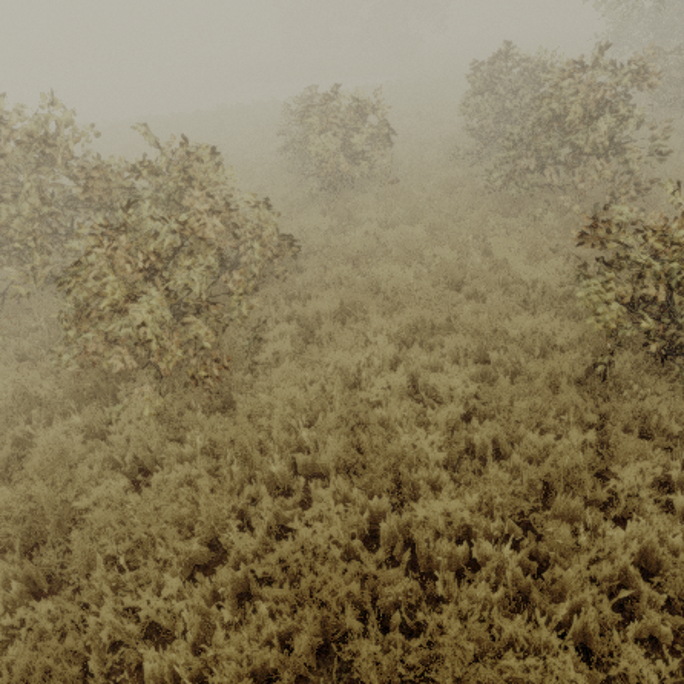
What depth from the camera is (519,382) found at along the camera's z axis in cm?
570

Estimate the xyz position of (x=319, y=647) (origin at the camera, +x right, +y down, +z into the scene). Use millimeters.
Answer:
(-157, 2273, 3962)

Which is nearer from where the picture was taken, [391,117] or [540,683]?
[540,683]

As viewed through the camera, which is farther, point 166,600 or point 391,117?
point 391,117

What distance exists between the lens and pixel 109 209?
24.7 ft

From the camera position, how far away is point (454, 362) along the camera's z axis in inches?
248

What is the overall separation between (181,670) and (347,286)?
5.31 m

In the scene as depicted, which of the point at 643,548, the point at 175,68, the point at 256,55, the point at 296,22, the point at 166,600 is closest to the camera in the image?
the point at 643,548

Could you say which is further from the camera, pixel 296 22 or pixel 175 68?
pixel 175 68

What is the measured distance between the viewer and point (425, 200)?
35.3 feet

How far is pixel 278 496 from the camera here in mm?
5141

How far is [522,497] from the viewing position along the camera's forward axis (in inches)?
188

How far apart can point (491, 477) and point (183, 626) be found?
2728 millimetres

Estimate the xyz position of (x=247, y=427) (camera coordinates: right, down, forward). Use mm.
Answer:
(-921, 811, 4996)

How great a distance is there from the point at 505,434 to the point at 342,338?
2.34 metres

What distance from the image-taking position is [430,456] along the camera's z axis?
4813mm

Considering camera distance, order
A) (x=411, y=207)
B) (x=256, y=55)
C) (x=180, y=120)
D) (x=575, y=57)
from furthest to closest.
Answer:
(x=256, y=55) → (x=575, y=57) → (x=180, y=120) → (x=411, y=207)

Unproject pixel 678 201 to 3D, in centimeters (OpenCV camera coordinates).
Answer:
(338, -142, 469)

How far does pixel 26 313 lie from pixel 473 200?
28.5ft

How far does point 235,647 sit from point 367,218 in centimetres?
787

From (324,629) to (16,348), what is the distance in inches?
248
